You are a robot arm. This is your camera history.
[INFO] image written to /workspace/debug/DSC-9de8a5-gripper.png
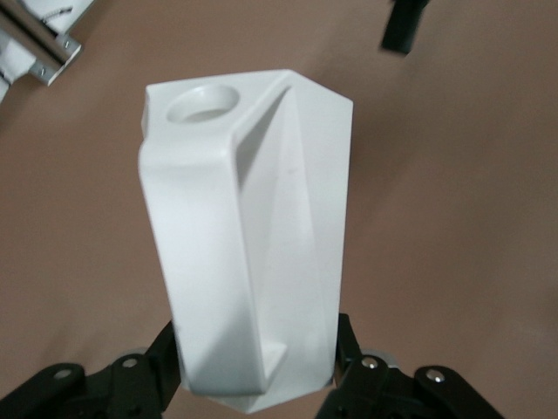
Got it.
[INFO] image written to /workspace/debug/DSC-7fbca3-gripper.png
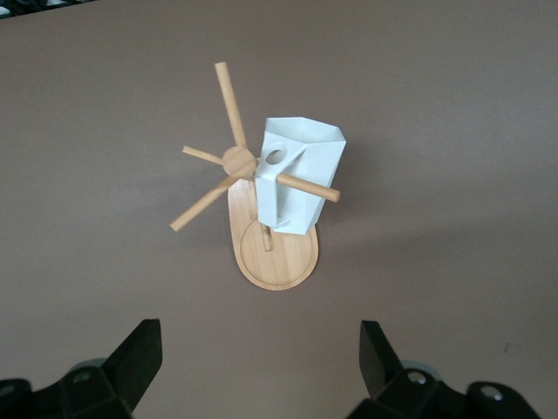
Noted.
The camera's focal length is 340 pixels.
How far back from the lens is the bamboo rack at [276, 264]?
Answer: 21.9 inches
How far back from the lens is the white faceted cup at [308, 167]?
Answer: 11.9 inches
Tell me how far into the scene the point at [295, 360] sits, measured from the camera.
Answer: 22.7 inches
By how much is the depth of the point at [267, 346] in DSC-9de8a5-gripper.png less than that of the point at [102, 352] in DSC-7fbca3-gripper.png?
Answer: 18.4 inches
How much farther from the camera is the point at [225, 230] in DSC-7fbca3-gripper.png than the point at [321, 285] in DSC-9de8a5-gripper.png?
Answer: 17.3 inches
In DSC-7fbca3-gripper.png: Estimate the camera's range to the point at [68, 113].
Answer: 22.0 inches
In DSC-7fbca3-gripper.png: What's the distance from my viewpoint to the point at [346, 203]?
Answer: 21.9 inches
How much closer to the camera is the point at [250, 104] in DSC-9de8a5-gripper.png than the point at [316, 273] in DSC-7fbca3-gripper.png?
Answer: 18.4 inches
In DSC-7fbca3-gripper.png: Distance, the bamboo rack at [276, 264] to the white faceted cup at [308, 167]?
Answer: 11.2 inches
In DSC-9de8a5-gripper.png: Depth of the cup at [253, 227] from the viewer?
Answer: 4.1 inches
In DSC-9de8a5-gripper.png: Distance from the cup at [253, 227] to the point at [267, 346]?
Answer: 1.7 inches
